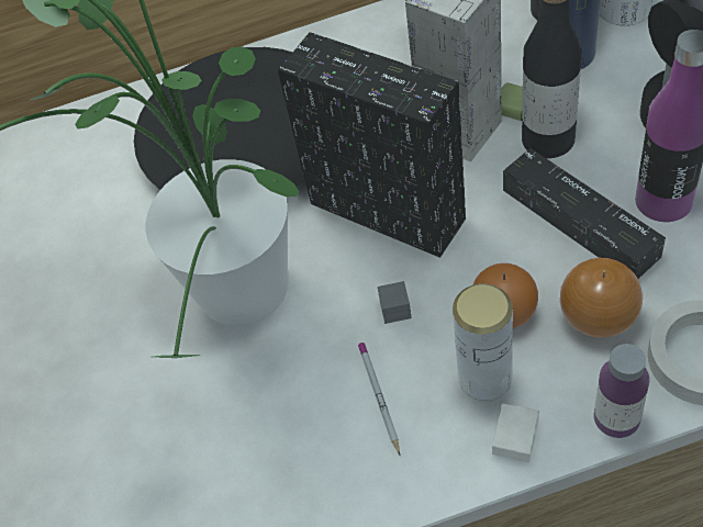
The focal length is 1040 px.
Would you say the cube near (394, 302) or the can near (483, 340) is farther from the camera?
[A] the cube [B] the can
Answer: [A] the cube
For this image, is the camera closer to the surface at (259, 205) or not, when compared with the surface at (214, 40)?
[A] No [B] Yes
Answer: [B] Yes
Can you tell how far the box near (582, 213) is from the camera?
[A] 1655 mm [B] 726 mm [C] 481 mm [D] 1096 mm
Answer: [D] 1096 mm
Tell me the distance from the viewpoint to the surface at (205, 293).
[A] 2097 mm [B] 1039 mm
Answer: [B] 1039 mm
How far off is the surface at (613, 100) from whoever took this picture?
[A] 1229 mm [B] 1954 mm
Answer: [A] 1229 mm
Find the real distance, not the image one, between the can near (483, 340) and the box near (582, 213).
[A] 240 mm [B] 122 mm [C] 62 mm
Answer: [A] 240 mm
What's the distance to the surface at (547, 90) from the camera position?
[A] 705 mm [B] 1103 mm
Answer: [B] 1103 mm
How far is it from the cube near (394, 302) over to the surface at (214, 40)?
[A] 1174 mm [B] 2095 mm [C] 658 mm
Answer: [C] 658 mm
